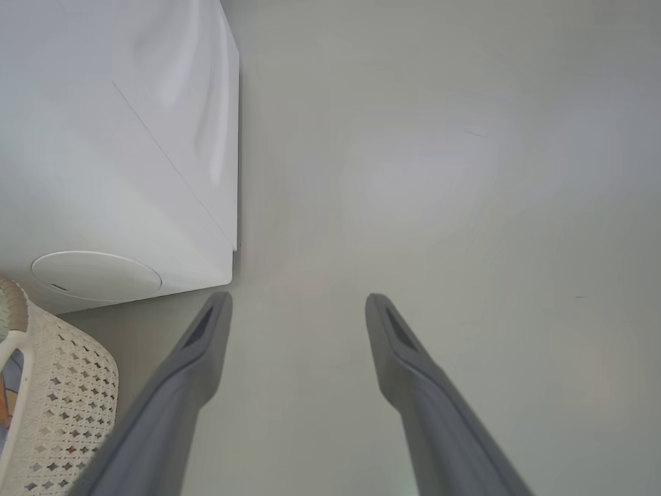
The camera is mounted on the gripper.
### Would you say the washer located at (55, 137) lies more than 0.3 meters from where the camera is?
no

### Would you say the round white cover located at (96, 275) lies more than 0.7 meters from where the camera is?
no

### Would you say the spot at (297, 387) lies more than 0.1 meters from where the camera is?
yes

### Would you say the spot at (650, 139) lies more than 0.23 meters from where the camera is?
yes

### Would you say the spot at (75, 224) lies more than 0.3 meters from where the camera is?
no

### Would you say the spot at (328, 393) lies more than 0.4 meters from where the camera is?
no

